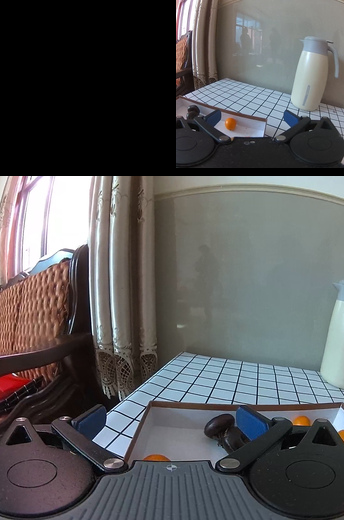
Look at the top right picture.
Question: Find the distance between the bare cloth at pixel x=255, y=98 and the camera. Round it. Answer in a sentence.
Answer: In this image, the depth of the bare cloth at pixel x=255, y=98 is roughly 41 centimetres.

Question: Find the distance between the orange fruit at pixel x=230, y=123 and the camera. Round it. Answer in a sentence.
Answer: In this image, the depth of the orange fruit at pixel x=230, y=123 is roughly 22 centimetres.

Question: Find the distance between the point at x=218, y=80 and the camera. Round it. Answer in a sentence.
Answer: In this image, the depth of the point at x=218, y=80 is roughly 70 centimetres.

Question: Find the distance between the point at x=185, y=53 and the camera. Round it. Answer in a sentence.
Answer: In this image, the depth of the point at x=185, y=53 is roughly 60 centimetres.

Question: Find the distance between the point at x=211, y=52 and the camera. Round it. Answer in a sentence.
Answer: In this image, the depth of the point at x=211, y=52 is roughly 56 centimetres.

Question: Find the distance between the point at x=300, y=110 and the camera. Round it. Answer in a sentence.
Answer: In this image, the depth of the point at x=300, y=110 is roughly 35 centimetres.

